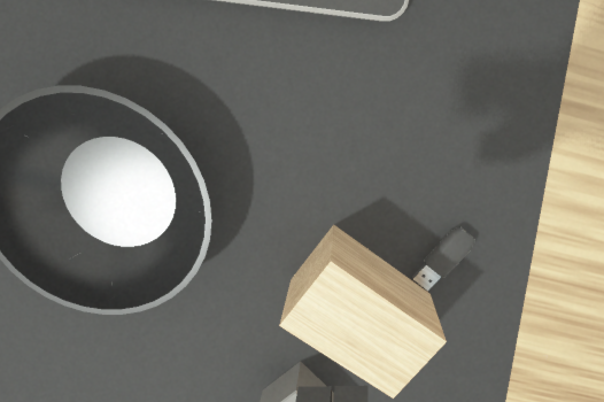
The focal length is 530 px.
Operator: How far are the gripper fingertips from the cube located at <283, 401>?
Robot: The gap is 6.2 inches.
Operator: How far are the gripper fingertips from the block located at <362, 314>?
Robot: The gap is 4.0 inches.
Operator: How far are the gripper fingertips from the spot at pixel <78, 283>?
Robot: The gap is 7.7 inches.
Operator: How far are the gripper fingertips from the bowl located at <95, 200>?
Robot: The gap is 8.0 inches.
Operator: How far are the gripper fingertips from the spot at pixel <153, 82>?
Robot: The gap is 7.9 inches.
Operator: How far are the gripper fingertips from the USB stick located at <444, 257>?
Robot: The gap is 6.3 inches.
